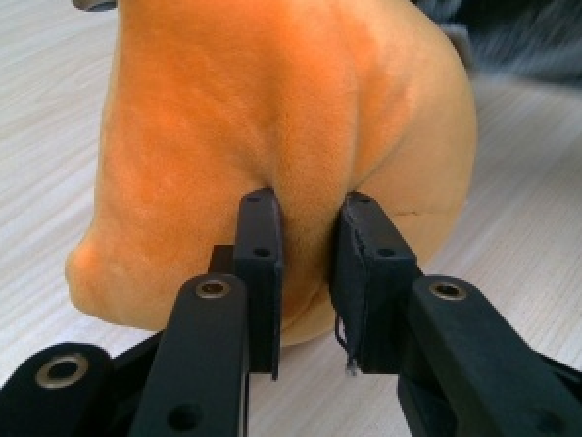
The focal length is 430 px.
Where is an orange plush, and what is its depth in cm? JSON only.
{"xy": [291, 89], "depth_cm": 8.9}
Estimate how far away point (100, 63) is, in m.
0.282
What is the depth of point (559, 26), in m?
0.156
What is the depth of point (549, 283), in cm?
18.1
